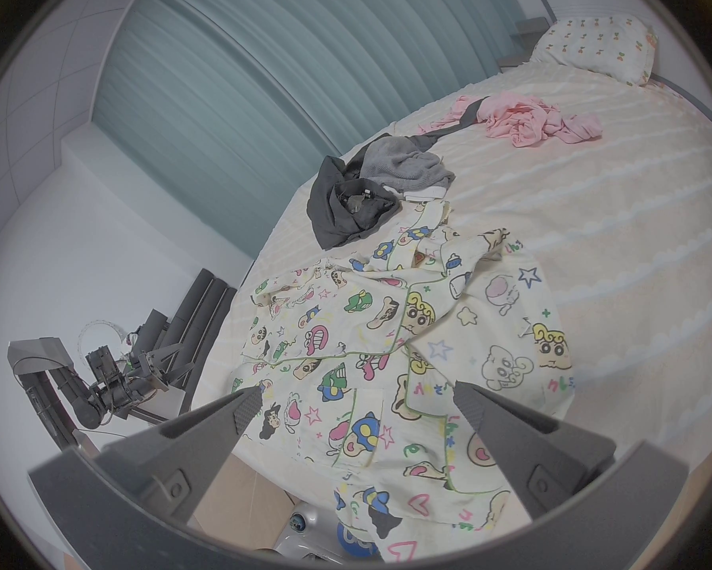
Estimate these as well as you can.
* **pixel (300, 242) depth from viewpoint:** 25.6 inches
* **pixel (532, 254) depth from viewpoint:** 7.4 inches
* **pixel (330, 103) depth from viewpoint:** 43.0 inches
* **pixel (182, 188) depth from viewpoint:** 63.1 inches
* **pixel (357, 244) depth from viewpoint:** 16.7 inches
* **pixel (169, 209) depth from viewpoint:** 63.4 inches
